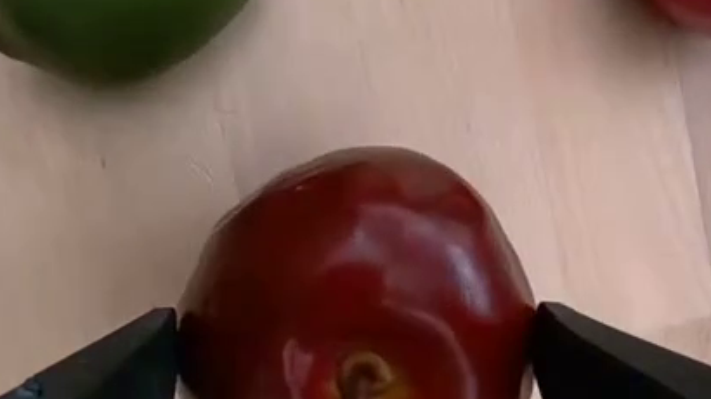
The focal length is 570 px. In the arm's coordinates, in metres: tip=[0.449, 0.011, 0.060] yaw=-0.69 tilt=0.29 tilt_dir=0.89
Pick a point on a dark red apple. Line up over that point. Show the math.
Dark red apple: at (347, 276)
Spot straight below the gripper: (350, 338)
Offset right in the picture ≈ -0.002 m
Offset up in the picture ≈ 0.014 m
Picture right, in the arm's axes = (cos(yaw), sin(yaw)) = (cos(-0.69), sin(-0.69)) = (0.771, -0.637)
Picture up, in the arm's axes = (-sin(yaw), cos(yaw)) = (0.637, 0.771)
Move = offset right × picture right + offset up × picture up = -0.002 × (0.771, -0.637) + 0.014 × (0.637, 0.771) = (0.007, 0.012) m
Target = tip + move = (0.449, 0.011) + (0.007, 0.012) = (0.456, 0.023) m
Distance to move = √(0.007² + 0.012²) = 0.014 m
Lined up before the move (within 0.02 m)? 0.014 < 0.02, so yes
